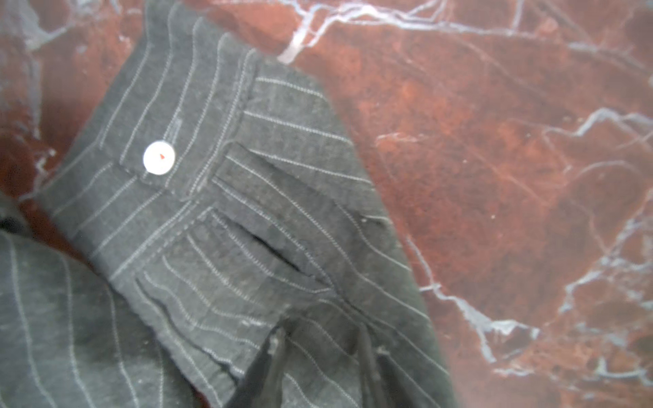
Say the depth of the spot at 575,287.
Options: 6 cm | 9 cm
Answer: 9 cm
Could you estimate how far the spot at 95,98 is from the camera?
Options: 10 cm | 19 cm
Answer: 10 cm
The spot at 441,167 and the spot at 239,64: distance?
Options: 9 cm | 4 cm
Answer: 9 cm
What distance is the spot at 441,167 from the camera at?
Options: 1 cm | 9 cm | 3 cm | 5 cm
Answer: 9 cm
